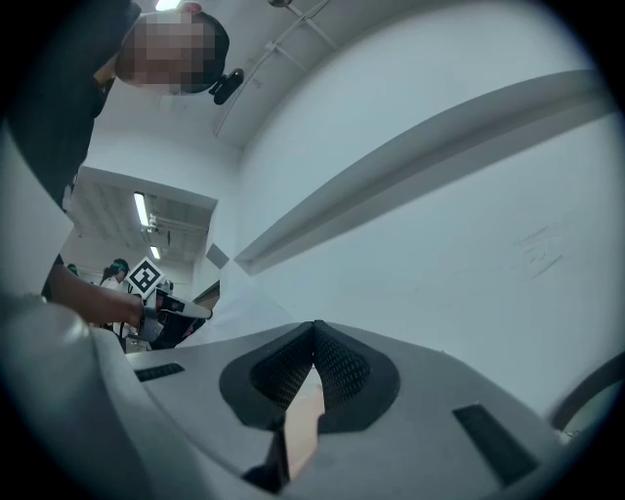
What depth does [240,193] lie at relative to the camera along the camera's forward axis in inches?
53.56

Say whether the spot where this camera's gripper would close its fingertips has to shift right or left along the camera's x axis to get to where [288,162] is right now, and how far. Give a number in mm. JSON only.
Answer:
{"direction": "left", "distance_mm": 142}

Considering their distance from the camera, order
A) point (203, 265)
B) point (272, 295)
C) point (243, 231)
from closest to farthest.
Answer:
point (272, 295)
point (243, 231)
point (203, 265)

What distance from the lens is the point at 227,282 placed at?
1172 millimetres

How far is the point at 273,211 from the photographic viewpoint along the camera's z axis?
808 millimetres

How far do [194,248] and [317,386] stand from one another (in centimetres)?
552.5

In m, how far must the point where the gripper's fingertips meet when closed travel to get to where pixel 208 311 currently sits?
0.28

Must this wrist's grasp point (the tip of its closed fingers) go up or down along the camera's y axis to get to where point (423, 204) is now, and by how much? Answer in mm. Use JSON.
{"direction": "up", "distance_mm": 212}

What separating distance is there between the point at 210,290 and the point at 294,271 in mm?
2308

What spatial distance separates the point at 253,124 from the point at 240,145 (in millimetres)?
386

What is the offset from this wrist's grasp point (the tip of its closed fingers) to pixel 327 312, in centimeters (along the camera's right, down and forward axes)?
(7.1, 23.9, 54.0)

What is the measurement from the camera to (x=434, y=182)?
416mm

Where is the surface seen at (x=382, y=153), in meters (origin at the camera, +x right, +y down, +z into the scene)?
(0.242, -0.338, 0.442)

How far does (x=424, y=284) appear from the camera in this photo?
1.337 feet

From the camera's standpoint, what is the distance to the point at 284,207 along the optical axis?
73.5 cm

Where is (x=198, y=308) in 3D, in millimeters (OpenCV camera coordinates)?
(-240, 123, 252)

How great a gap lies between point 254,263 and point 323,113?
120.7cm

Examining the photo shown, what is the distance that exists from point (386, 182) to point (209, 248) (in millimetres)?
1476

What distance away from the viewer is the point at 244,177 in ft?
4.58

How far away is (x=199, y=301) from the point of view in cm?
352.6

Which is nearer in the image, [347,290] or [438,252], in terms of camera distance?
[438,252]

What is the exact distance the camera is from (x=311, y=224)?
81.9 centimetres

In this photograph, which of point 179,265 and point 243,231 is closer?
point 243,231

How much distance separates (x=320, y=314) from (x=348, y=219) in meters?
0.47

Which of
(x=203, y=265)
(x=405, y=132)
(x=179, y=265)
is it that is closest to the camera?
(x=405, y=132)

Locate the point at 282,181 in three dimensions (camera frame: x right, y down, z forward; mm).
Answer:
(-179, -396, 802)
